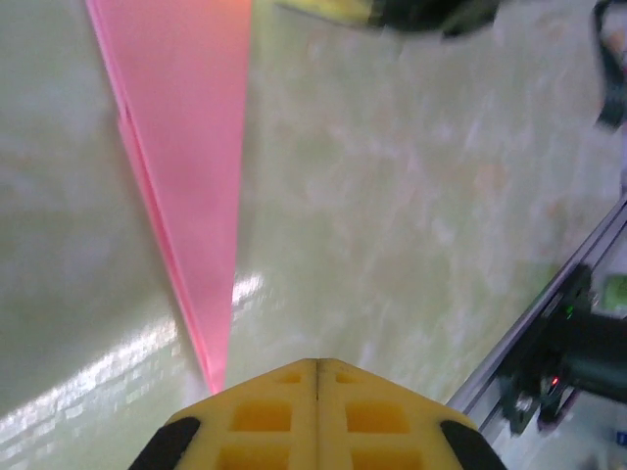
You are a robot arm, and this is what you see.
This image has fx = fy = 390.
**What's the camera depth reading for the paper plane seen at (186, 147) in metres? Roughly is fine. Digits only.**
0.12

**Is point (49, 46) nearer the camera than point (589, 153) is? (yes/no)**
Yes

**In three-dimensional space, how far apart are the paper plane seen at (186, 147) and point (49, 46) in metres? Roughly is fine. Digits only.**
0.04

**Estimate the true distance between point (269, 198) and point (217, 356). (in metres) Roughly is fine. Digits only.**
0.06

